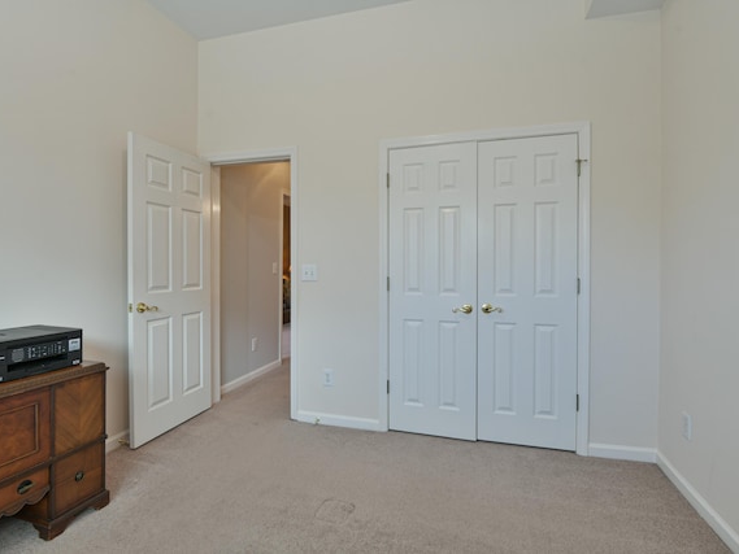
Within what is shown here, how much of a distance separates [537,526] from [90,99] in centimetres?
332

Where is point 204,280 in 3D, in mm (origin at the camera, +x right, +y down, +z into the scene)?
(-1287, 30, 3079)

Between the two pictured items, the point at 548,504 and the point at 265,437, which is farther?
the point at 265,437

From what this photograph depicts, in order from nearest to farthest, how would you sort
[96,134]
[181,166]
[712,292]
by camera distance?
1. [712,292]
2. [96,134]
3. [181,166]

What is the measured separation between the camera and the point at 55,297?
2.19m

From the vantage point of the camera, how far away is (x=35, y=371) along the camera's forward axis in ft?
5.56

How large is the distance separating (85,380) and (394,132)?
2.31 meters

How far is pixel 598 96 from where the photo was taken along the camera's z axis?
243 cm

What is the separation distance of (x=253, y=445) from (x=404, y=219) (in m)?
1.80

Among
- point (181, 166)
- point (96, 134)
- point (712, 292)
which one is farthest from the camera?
point (181, 166)

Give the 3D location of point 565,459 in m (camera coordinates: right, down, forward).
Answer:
(1.18, 1.11, 2.40)

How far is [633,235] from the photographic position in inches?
93.9

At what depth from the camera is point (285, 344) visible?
6.01 m

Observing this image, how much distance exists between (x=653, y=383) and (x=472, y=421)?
1.10 meters

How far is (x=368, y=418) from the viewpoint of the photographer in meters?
2.86

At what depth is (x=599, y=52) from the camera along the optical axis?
242 centimetres

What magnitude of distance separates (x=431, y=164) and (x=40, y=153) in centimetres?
226

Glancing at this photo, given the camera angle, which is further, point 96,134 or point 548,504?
point 96,134

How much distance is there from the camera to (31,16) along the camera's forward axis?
81.2 inches

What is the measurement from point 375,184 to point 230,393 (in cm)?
229

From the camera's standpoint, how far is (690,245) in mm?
2014

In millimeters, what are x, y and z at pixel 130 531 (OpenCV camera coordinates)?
(-1049, 1117, 1731)
